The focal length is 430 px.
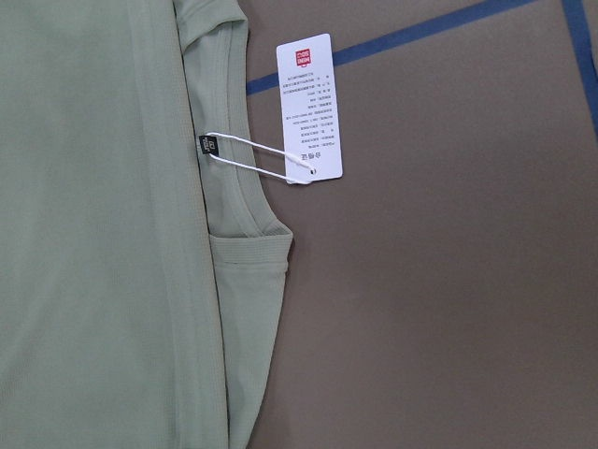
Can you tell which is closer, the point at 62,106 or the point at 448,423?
the point at 448,423

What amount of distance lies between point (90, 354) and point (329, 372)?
197 mm

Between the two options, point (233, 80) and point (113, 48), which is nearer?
point (233, 80)

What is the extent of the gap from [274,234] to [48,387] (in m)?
0.24

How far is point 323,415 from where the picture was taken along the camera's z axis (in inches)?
11.26

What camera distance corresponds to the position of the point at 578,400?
0.787 ft

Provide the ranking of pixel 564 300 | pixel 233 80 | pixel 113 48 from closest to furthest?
pixel 564 300, pixel 233 80, pixel 113 48

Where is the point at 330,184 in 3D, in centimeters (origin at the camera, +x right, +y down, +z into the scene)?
(2.0, -2.6, 29.2)

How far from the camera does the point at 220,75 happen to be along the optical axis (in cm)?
32.4

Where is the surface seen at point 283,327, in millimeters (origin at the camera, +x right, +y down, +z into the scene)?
(-11, 72, 298)

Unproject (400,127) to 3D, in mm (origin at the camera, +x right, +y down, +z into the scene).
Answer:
(65, -62, 279)

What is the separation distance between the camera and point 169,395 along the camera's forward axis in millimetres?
320

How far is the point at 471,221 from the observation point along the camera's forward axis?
0.862 feet

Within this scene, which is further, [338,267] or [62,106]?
[62,106]

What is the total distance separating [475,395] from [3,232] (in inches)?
15.42

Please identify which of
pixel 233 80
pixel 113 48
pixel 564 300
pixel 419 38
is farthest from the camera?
pixel 113 48

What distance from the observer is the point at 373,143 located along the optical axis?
0.28 meters

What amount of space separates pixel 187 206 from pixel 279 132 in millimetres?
86

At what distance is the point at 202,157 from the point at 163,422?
198 mm

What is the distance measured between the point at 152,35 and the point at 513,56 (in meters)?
0.26

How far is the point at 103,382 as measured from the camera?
0.34 metres

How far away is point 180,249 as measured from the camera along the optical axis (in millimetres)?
318

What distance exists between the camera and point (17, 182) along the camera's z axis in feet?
1.22
